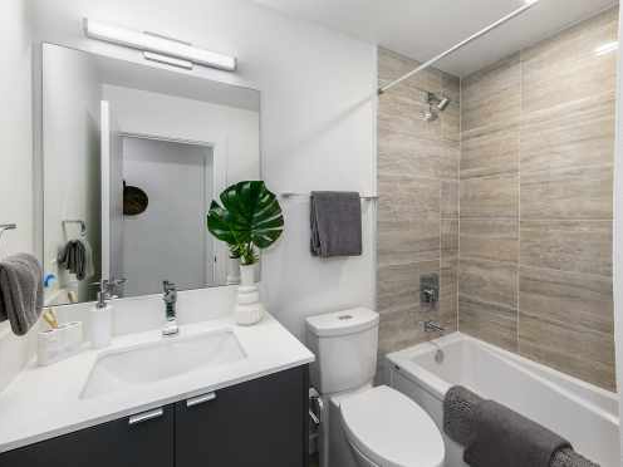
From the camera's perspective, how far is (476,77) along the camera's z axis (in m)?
2.03

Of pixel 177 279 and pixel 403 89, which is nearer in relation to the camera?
pixel 177 279

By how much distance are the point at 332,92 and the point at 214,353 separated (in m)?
1.51

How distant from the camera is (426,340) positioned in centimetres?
204

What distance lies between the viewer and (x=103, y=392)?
108cm

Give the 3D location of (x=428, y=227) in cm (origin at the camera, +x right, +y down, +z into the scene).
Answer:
(85, -4, 204)

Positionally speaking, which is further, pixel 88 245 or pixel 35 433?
pixel 88 245

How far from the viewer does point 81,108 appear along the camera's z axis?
124cm

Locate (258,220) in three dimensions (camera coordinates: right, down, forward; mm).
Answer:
(-244, -62, 1408)

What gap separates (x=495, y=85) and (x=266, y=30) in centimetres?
154

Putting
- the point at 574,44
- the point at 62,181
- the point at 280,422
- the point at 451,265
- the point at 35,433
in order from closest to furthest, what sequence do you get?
the point at 35,433 < the point at 280,422 < the point at 62,181 < the point at 574,44 < the point at 451,265

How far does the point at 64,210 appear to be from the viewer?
123 centimetres

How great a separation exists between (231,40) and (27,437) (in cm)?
162

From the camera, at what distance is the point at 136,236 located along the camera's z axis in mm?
1343

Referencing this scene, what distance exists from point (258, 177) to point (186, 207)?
1.21ft

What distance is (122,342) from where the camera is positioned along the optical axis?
1242mm

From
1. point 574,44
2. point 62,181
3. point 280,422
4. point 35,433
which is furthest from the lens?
point 574,44

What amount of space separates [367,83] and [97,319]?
1.84m

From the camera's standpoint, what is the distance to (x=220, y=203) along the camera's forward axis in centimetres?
144

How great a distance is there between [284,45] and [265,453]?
1.84 meters

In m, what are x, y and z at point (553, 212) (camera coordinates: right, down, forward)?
(1.43, -0.12, 1.61)

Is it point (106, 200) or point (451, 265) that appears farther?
point (451, 265)

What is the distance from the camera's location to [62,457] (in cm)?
78
